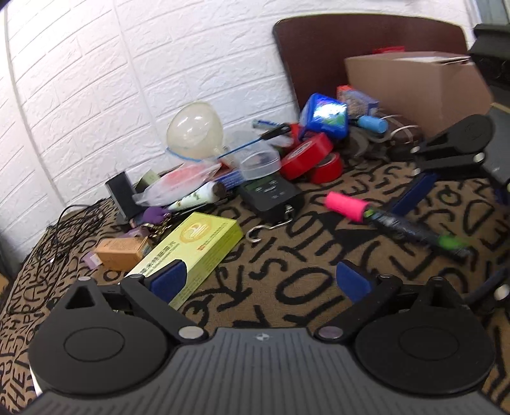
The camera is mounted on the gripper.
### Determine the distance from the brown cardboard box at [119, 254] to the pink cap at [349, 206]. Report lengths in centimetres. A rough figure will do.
21 centimetres

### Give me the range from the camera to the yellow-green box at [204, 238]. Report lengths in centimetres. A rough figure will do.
20 centimetres

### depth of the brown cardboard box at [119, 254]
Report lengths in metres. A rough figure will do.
0.20 metres

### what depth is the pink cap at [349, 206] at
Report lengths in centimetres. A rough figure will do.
19 centimetres

